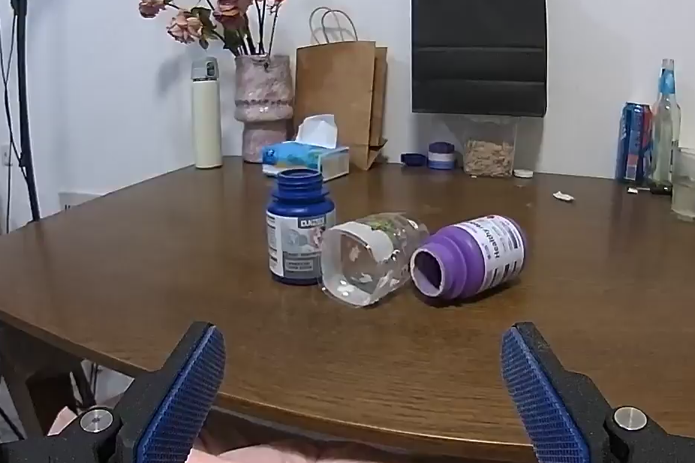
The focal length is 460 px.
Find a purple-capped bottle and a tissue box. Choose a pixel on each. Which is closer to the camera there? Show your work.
Purple-capped bottle: pixel (472, 257), depth ~ 36.2 cm
Tissue box: pixel (284, 155), depth ~ 82.6 cm
Depths: 36.2 < 82.6
Closer: purple-capped bottle
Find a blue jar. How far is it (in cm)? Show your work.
Position in the image: (301, 209)
Edges: (300, 169), (300, 284)
Apparent size = 284 - 169 = 115 px
Real size ~ 10.4 cm
Depth = focal length * real size / apparent size = 460 * 10.4 / 115 = 41.6 cm
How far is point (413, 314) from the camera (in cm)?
36.7
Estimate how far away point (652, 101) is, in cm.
82.0
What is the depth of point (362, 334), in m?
0.337
